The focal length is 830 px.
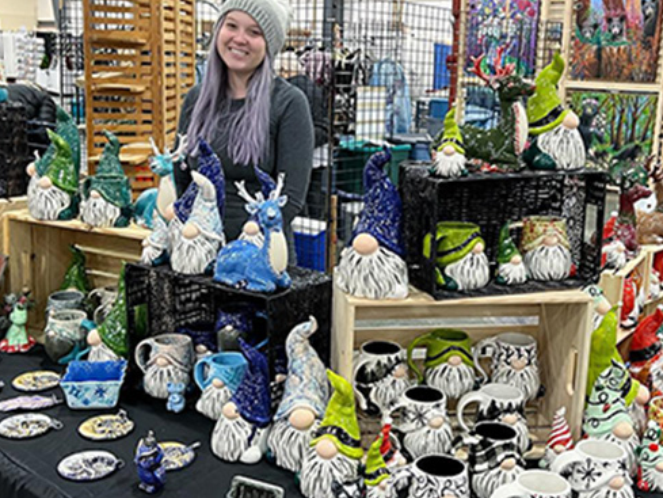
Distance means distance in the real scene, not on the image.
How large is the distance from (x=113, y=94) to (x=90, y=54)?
0.19 metres

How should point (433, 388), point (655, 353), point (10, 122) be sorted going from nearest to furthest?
1. point (433, 388)
2. point (655, 353)
3. point (10, 122)

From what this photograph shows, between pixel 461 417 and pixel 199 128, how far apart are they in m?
1.06

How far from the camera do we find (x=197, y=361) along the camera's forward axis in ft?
6.27

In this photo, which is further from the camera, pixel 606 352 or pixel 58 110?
pixel 58 110

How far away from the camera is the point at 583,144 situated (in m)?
1.77

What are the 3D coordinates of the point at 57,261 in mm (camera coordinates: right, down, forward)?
(-820, 37, 2497)

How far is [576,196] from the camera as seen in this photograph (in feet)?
6.05

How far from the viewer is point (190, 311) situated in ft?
6.78

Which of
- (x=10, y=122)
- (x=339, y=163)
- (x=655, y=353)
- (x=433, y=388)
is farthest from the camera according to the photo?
(x=339, y=163)

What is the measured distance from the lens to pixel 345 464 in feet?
4.94

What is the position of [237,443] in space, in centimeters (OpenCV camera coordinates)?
(-19, 39, 167)

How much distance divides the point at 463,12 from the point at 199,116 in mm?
3555

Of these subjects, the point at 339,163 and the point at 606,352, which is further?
the point at 339,163

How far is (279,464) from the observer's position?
5.40ft

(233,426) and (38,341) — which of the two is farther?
(38,341)

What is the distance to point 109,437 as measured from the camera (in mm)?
1766

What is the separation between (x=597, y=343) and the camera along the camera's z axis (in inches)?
67.6

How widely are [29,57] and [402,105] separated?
5.65 metres

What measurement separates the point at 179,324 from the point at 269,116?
0.59m

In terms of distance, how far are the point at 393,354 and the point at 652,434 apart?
0.54m

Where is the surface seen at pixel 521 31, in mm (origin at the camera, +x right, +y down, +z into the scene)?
(1137, -1297, 4961)

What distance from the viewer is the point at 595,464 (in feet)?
4.74
